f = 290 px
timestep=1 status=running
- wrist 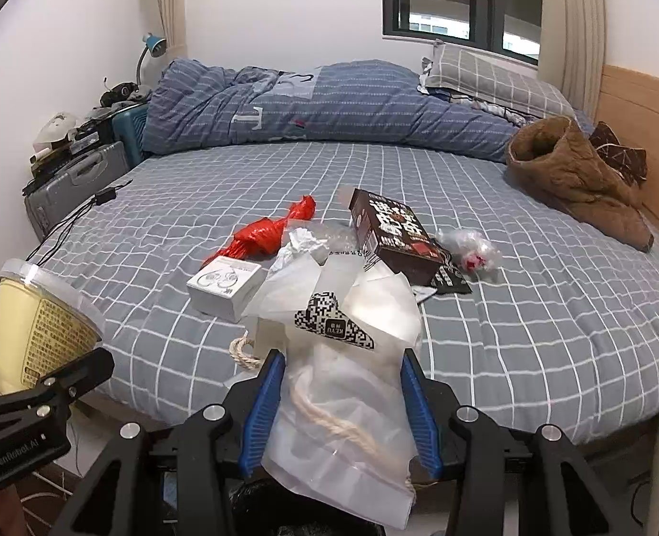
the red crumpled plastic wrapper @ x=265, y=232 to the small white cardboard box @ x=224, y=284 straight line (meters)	0.117
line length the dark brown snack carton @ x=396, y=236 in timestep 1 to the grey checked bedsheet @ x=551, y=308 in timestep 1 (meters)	0.246
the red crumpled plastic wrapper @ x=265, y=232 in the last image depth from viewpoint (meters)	0.412
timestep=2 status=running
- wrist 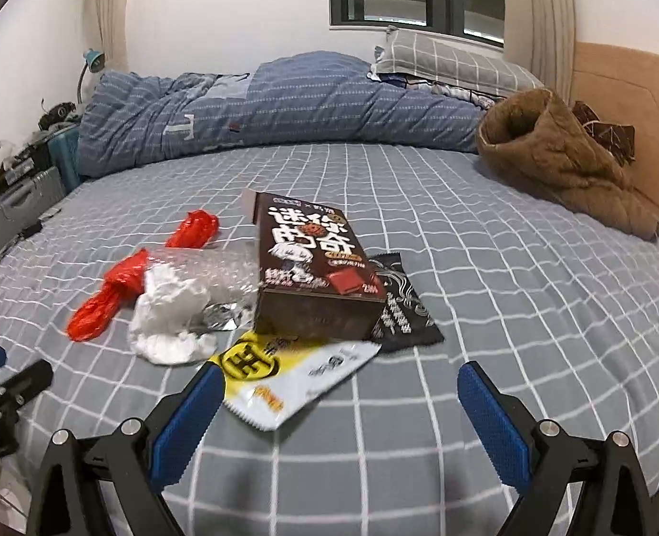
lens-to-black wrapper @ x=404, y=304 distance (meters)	0.251
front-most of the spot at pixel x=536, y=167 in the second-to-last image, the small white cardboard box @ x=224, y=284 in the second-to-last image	small white cardboard box @ x=224, y=284 in the second-to-last image
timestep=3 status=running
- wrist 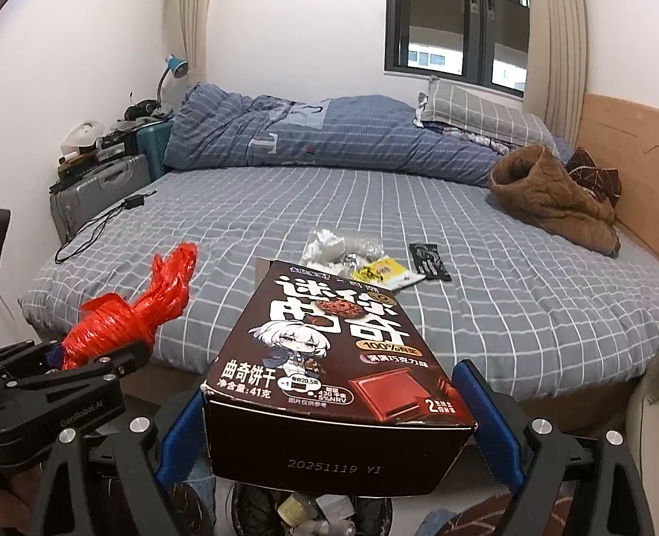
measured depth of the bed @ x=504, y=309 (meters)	0.413
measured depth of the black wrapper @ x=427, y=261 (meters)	0.529
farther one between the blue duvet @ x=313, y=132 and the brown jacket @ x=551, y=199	blue duvet
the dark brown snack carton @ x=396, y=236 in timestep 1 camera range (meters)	0.345
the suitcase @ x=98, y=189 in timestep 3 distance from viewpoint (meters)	0.815
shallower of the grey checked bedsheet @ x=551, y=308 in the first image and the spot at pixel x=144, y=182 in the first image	grey checked bedsheet @ x=551, y=308 in the first image
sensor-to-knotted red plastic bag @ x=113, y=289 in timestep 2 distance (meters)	0.248
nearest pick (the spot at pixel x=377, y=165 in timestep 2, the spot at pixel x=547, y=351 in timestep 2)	spot at pixel x=547, y=351 in timestep 2
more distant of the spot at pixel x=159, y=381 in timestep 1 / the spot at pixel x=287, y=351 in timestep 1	spot at pixel x=159, y=381 in timestep 1
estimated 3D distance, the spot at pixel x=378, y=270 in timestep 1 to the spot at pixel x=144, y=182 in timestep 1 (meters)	0.954
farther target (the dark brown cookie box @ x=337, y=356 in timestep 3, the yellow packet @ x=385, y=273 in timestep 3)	yellow packet
